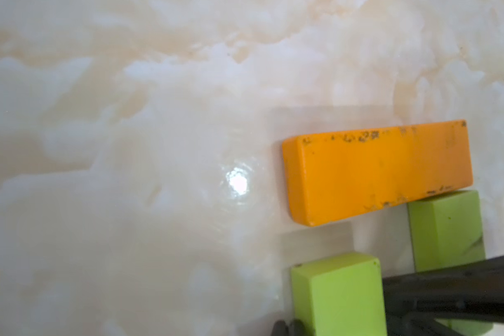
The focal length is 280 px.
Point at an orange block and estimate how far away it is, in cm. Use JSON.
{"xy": [358, 171], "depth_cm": 9.7}
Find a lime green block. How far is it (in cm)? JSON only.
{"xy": [336, 285], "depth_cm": 8.7}
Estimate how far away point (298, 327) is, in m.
0.087
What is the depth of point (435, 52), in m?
0.138
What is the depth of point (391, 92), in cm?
12.4
